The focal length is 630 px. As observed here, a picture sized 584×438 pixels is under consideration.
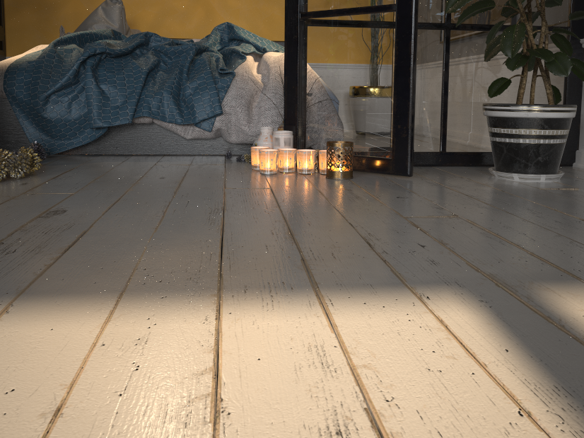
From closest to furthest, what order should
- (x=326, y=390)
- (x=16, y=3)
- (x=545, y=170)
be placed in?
(x=326, y=390) → (x=545, y=170) → (x=16, y=3)

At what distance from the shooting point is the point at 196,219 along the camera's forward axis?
1.61m

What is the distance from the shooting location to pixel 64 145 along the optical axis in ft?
10.2

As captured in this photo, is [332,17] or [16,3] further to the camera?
[16,3]

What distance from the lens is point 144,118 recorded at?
306 cm

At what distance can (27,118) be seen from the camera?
3.07 m

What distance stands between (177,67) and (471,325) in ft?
8.56

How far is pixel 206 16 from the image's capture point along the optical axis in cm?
516

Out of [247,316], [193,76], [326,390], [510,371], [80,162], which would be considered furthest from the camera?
[193,76]

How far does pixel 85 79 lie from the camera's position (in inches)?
119

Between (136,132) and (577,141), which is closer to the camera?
(577,141)

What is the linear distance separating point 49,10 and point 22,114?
94.0 inches

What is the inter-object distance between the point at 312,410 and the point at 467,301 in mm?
427

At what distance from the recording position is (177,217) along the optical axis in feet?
5.38

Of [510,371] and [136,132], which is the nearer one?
[510,371]

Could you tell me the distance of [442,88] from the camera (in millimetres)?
2797

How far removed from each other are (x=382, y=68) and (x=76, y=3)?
3566mm

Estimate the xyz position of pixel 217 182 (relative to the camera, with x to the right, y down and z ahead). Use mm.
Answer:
(-272, -135, 2289)

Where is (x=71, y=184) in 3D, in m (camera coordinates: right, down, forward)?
(-0.77, -0.12, 2.20)

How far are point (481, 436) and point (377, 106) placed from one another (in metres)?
1.97

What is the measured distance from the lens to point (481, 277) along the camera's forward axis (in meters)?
1.12

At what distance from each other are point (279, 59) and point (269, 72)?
102 mm

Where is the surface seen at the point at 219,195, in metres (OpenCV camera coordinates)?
(-0.23, -0.07, 1.98)
